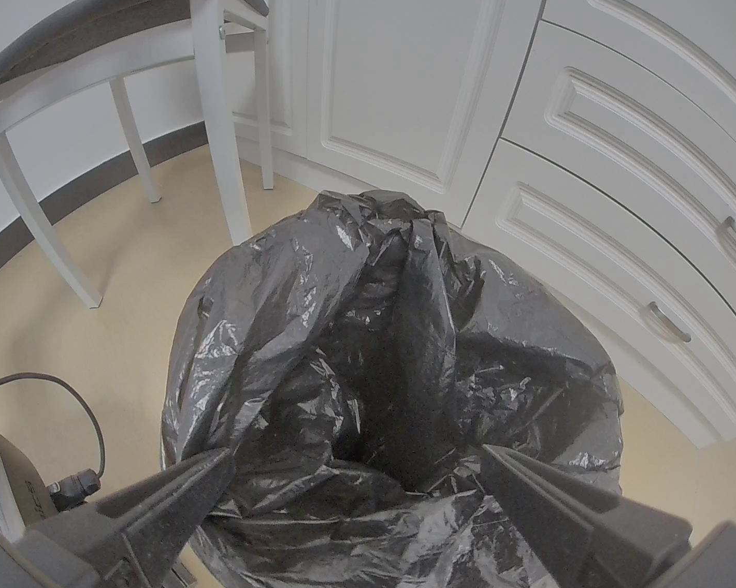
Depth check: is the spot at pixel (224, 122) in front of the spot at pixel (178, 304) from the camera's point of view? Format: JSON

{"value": true}

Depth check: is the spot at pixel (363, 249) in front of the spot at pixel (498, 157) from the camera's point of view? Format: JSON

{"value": true}

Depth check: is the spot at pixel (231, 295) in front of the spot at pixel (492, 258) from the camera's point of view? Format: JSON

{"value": true}

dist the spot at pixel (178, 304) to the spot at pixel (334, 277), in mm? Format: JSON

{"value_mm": 410}

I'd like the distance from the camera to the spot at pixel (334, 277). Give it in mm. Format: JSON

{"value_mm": 126}

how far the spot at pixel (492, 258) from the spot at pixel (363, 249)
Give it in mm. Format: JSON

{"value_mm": 87}

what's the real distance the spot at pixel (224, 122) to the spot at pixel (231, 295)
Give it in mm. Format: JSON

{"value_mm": 239}

